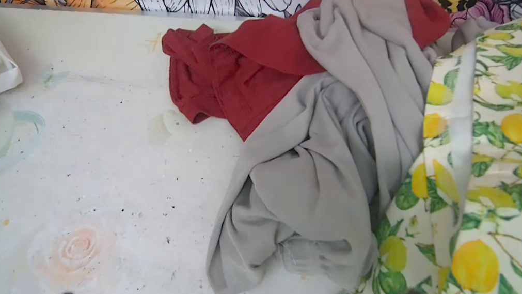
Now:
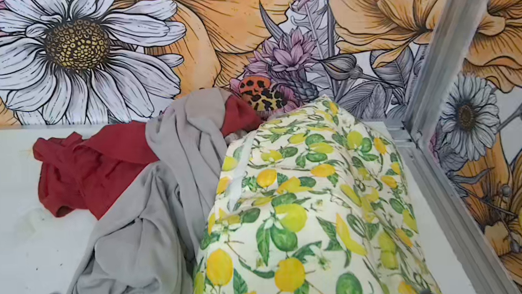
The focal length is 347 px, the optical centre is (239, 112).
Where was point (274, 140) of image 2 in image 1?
[512, 66]
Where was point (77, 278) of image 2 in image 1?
[229, 205]
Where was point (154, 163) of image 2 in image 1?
[314, 76]
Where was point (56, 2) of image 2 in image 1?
out of view
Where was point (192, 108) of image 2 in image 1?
[363, 5]
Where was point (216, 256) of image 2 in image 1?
[472, 248]
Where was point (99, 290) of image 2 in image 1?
[261, 229]
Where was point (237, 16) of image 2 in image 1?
out of view
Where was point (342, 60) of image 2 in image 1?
out of view
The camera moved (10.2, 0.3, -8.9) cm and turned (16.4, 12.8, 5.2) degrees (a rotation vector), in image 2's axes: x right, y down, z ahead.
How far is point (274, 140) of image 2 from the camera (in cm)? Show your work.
Match in image 1: (512, 66)
Lens distortion: small
Corrected for the turn = (512, 66) rotated by (-16.4, -12.8, -5.2) degrees = (402, 148)
Shift in x = 402 - 274 = 128 px
Pixels from centre = 402 - 239 = 163 px
Depth = (focal length · move right - pixels from centre · move ahead) / shift = (347 · 10.2 - 163 · (-8.9)) / 128 = (3539.4 - (-1450.7)) / 128 = 4990.1 / 128 = 39.0 cm
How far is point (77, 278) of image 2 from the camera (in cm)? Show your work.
Match in image 1: (229, 205)
Lens distortion: small, but non-square pixels can throw off triangulation
Depth ≈ 34.5 cm
